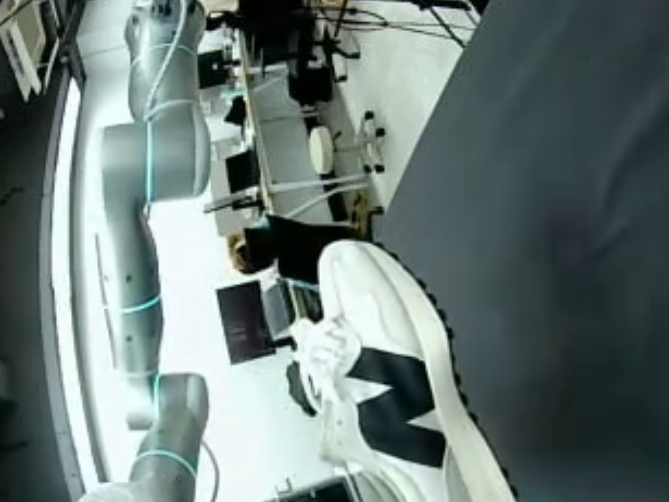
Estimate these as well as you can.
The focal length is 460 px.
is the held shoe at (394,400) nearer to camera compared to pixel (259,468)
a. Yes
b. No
a
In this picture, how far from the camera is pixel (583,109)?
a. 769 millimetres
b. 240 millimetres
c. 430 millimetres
c
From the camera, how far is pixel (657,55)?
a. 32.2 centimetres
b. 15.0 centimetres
a
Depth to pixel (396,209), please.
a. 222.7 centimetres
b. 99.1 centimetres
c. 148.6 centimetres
b
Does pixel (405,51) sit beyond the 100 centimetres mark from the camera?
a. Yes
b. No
a
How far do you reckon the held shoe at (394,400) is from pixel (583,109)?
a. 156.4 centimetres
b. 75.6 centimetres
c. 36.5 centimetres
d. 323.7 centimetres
c
